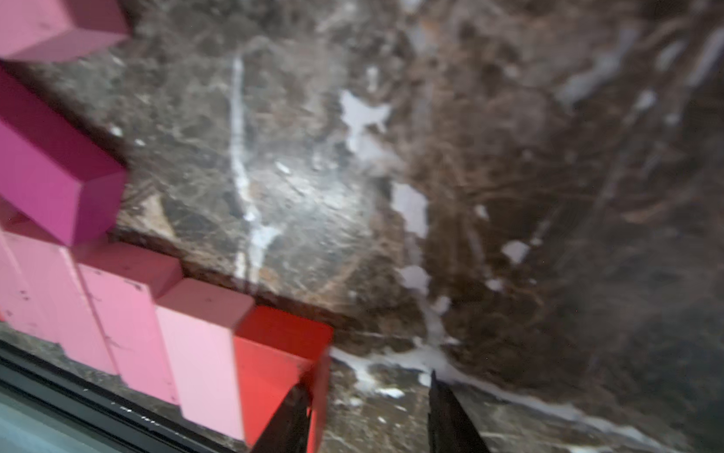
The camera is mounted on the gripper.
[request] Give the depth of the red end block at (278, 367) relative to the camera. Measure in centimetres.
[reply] 9.4
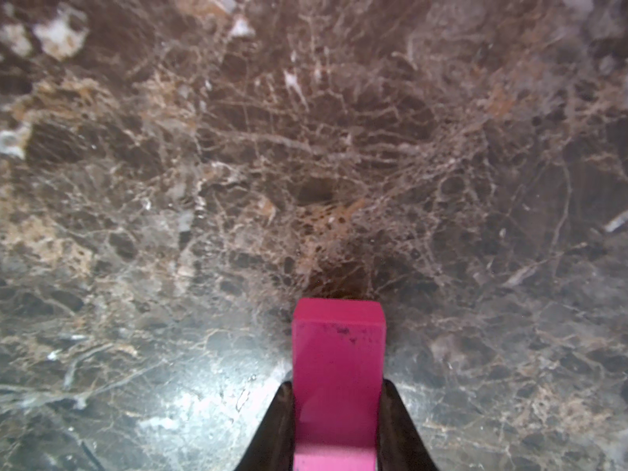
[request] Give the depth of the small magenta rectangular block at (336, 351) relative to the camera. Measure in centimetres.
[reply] 8.0
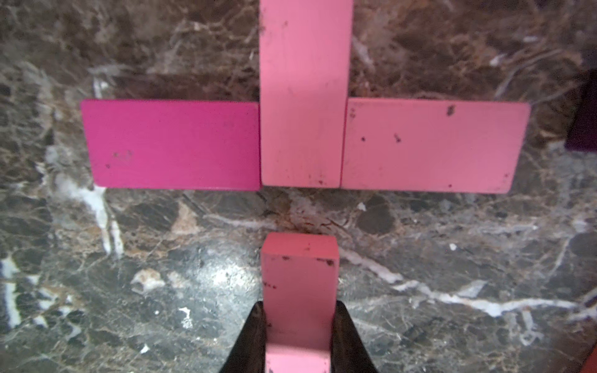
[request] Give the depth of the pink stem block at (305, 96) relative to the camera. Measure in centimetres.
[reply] 6.9
